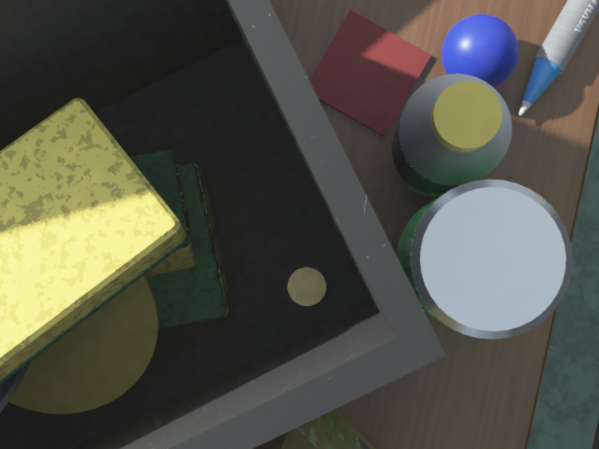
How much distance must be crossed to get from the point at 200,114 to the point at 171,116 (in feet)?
0.06

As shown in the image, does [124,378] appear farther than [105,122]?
No

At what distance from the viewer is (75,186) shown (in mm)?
335

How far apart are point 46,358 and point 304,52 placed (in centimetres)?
23.0

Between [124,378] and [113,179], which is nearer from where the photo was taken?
[113,179]

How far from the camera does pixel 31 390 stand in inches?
16.44

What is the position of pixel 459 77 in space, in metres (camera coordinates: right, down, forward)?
(0.077, -0.071, 0.395)

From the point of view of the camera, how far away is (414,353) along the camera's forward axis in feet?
0.87

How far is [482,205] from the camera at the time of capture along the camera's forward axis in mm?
375

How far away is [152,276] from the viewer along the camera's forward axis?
0.46m

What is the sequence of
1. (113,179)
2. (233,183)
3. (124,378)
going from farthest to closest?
(233,183)
(124,378)
(113,179)

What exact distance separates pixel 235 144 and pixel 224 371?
0.14 m

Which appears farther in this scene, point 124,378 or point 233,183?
point 233,183

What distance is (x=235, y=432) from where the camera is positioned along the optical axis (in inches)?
10.55

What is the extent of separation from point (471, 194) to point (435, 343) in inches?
5.01

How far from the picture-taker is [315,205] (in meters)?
0.49

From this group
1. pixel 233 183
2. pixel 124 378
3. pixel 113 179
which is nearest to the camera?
pixel 113 179

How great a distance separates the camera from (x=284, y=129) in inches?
19.28

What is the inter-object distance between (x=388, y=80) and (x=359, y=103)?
22mm

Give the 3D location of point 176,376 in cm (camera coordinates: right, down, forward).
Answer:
(-7.4, 9.1, 48.7)

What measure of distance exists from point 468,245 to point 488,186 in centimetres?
2.9

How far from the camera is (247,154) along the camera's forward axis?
0.49m

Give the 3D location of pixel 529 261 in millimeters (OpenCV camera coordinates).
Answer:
(105, 17, 373)
